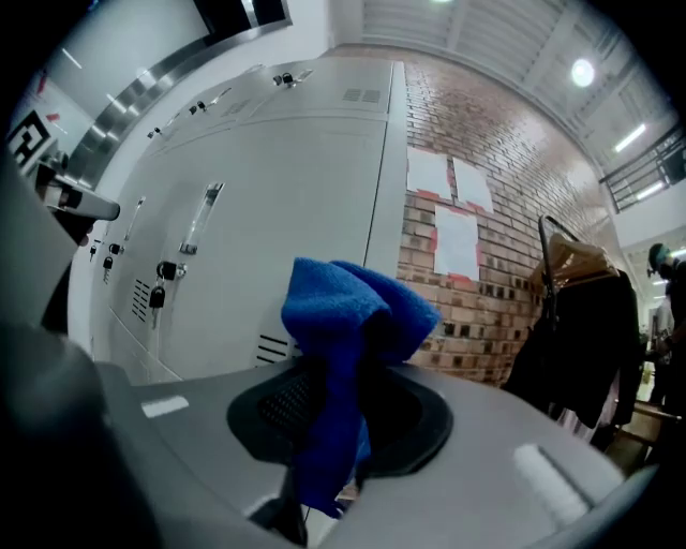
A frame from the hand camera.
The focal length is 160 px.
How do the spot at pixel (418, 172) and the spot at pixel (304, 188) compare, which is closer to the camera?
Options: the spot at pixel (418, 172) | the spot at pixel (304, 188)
the spot at pixel (304, 188)
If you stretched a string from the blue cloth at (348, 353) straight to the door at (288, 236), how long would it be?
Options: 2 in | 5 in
5 in
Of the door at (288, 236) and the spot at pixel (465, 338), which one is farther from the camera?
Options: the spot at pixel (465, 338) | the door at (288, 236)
the spot at pixel (465, 338)
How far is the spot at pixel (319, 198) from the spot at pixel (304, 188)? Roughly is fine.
1 in.
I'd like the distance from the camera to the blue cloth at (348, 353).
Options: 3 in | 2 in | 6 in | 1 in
3 in
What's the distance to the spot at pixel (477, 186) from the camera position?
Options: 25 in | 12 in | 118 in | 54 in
25 in
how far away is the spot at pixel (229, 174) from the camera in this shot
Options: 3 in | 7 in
7 in
